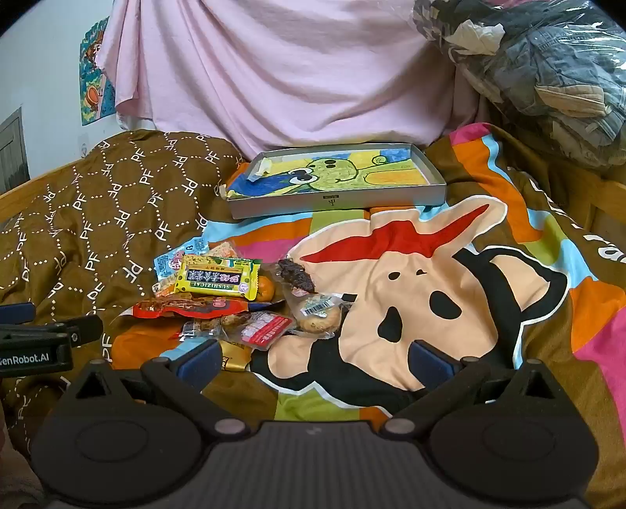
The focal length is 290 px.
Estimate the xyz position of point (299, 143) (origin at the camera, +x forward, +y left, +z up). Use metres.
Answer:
(0.595, 0.035, 0.284)

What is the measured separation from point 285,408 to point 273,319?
0.10 metres

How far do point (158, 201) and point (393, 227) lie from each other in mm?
388

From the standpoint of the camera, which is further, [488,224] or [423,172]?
[423,172]

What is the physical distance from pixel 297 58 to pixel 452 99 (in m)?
0.37

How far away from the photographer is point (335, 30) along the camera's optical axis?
1.597 feet

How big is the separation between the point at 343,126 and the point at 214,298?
470 millimetres

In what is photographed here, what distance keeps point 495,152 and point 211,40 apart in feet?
2.20

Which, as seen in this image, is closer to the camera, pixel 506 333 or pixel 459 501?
pixel 459 501

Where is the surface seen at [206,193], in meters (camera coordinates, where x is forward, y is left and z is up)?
(0.492, 0.199, 0.145)

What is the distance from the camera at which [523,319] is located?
18.7cm

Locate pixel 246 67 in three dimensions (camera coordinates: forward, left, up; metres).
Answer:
(0.548, 0.163, 0.486)

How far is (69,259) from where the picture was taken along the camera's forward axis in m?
0.33

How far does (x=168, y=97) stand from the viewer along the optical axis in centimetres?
55.0

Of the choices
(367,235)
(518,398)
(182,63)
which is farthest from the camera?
(182,63)

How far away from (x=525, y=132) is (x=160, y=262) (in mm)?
666

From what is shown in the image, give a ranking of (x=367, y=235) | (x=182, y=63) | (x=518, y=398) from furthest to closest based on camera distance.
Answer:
1. (x=182, y=63)
2. (x=367, y=235)
3. (x=518, y=398)

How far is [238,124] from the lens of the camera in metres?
0.59

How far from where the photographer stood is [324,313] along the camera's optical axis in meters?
0.29

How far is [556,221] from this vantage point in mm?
263

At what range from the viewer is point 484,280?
24.5cm

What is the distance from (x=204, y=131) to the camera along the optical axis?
0.60 m

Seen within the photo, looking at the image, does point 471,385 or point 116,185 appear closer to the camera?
point 471,385
